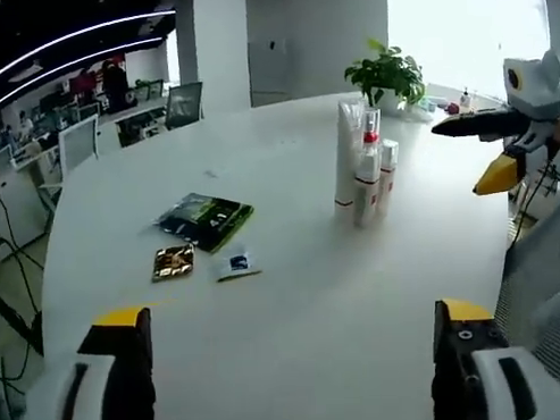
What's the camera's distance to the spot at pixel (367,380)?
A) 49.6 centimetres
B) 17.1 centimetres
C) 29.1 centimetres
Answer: B)
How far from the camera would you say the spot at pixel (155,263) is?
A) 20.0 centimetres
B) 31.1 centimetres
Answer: B)
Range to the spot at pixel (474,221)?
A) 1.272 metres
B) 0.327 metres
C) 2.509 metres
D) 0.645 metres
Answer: B)
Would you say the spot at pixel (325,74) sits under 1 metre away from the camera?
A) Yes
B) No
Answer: B)
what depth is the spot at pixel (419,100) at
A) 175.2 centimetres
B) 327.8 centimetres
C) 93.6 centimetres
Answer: C)
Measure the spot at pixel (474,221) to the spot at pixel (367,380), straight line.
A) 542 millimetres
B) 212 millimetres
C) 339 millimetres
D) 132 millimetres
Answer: C)
